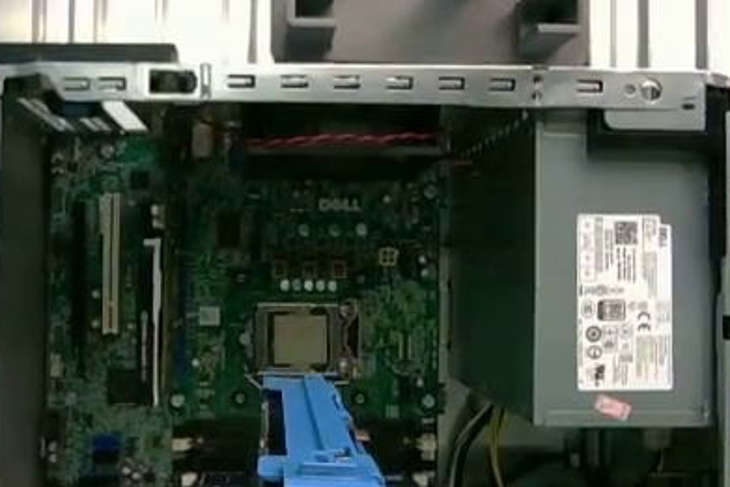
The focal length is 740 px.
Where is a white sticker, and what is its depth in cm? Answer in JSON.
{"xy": [624, 249], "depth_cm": 32.4}
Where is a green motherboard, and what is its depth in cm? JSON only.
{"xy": [206, 277], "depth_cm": 46.1}
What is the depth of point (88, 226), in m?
0.458
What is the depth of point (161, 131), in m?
0.446
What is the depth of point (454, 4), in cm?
47.6
